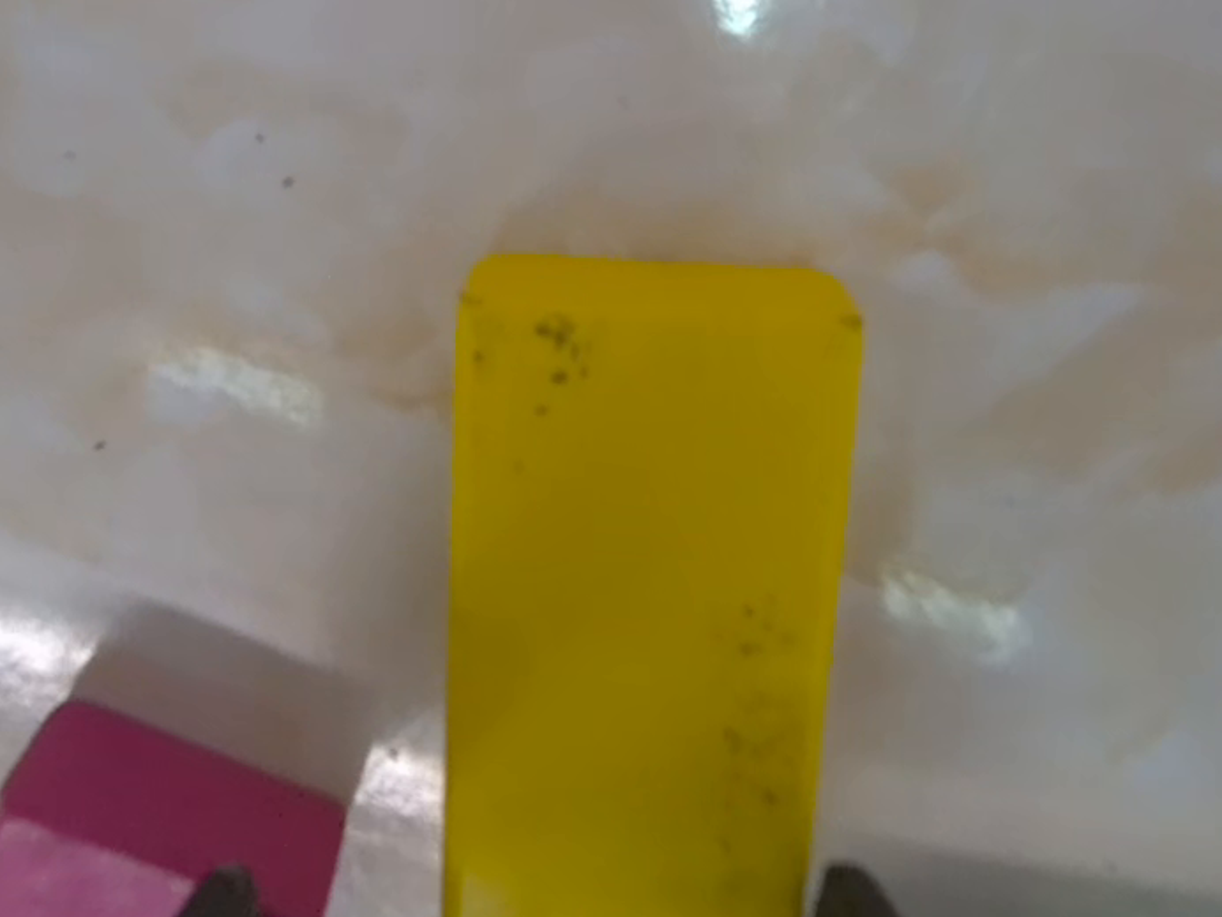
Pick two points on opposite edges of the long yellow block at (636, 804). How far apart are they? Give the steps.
Physical span ~ 2.8 cm
Edges: (447, 795), (811, 813)
Apparent span = sqrt((811 - 447)**2 + (813 - 795)**2) = 364 px
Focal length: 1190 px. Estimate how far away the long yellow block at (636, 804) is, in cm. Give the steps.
Depth = focal length * physical span / apparent span = 1190 * 2.8 / 364 = 9.2 cm
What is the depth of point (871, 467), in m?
0.103
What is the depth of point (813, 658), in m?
0.090
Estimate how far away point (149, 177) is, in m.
0.100
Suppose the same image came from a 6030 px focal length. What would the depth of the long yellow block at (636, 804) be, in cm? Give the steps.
Depth = focal length * physical span / apparent span = 6030 * 2.8 / 364 = 46.4 cm
